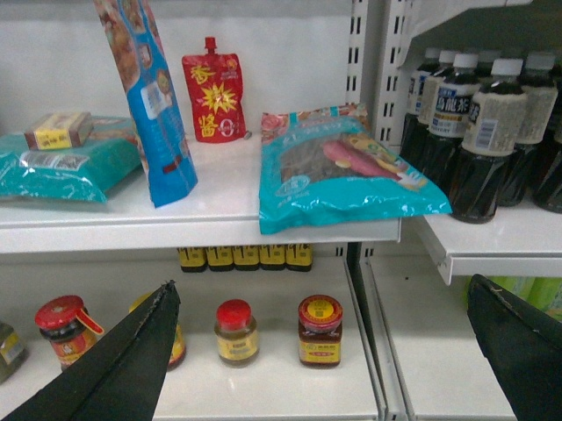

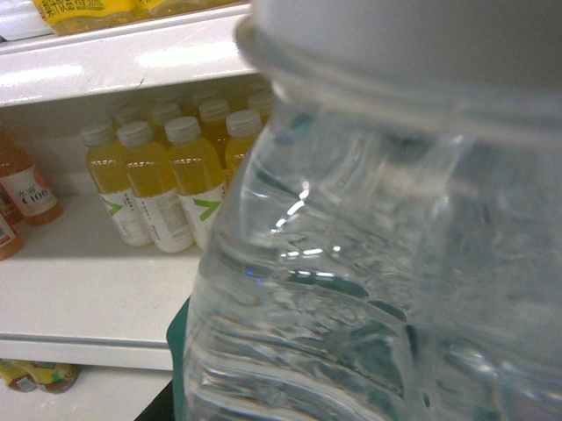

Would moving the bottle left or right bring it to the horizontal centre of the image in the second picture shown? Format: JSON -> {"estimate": "right"}
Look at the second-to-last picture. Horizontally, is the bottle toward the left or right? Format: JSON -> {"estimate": "right"}
